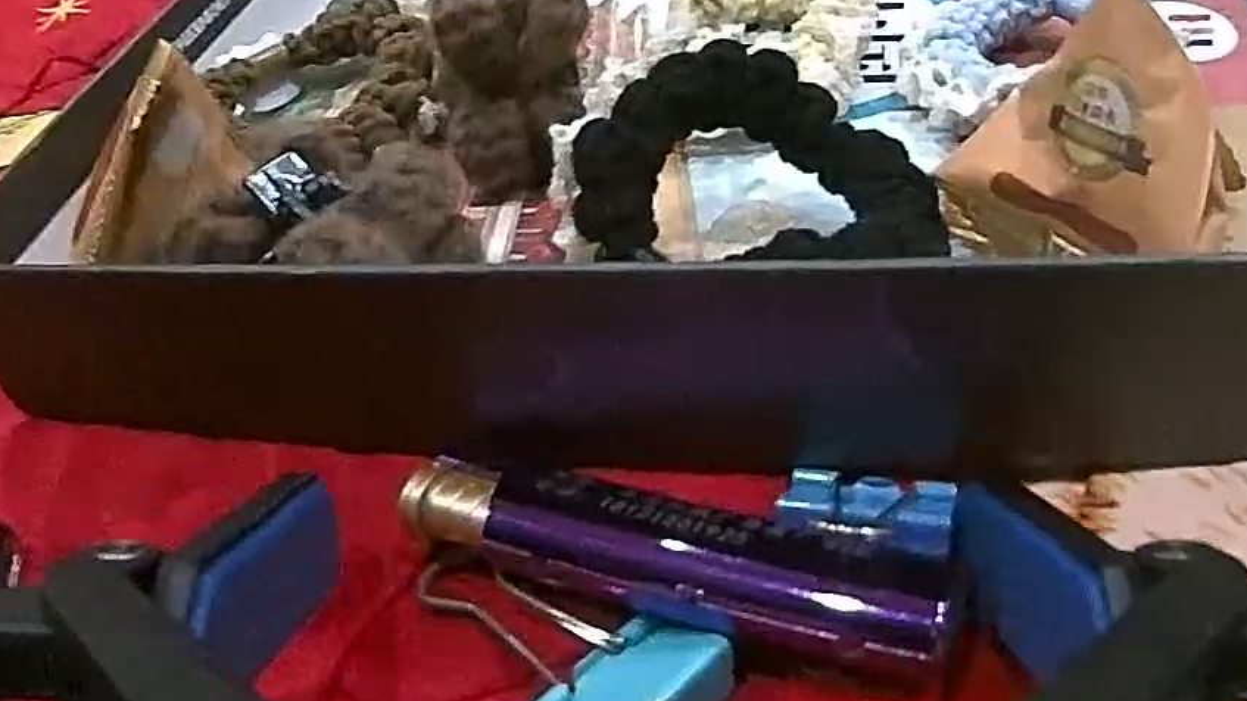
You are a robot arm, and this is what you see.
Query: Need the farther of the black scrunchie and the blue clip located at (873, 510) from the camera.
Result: The black scrunchie
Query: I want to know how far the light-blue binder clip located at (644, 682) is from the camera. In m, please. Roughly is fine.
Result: 0.14 m
